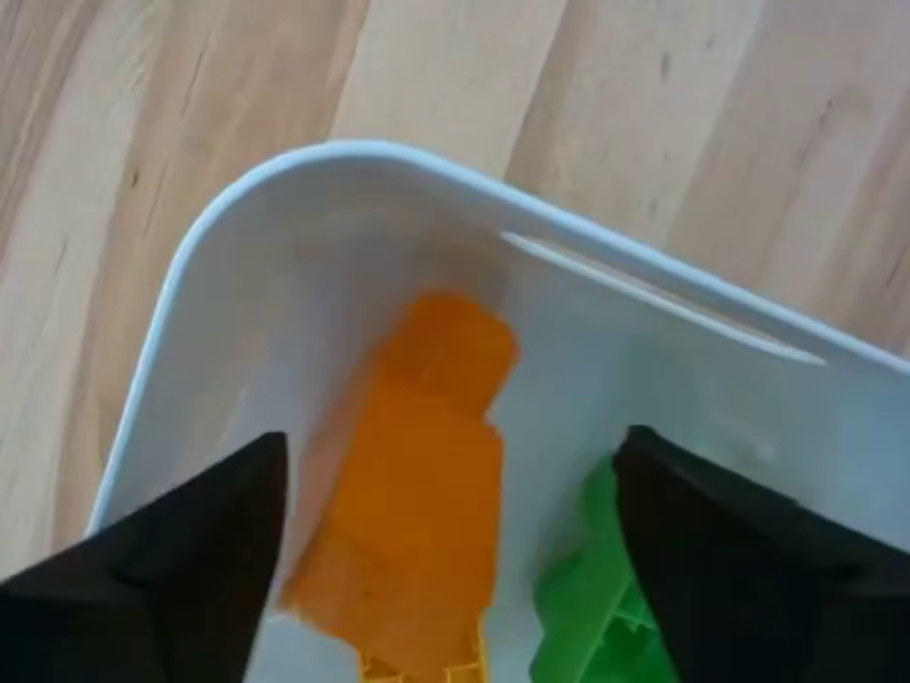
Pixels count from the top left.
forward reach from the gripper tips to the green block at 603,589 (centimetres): 1.4
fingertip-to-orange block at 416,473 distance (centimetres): 0.7
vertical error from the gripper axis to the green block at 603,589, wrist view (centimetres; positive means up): -4.2
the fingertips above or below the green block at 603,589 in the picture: above
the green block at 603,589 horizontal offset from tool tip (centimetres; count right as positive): 3.7
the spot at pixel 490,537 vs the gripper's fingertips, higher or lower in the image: lower
